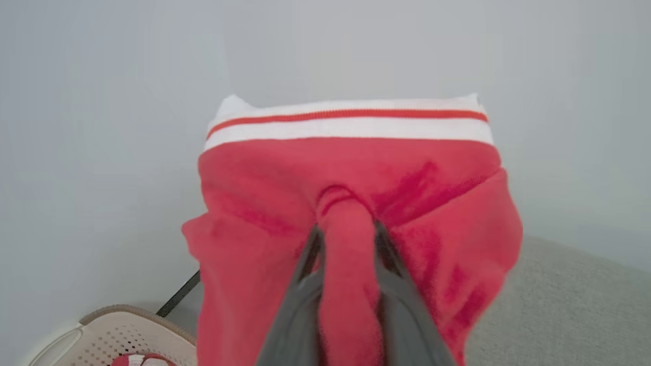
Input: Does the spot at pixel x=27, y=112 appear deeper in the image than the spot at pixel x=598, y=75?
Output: yes
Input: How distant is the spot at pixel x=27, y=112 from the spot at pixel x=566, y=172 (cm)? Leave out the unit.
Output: 68.0
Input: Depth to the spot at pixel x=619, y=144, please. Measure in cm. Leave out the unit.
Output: 35.1
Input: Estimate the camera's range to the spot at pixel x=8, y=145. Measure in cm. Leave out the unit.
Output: 41.6
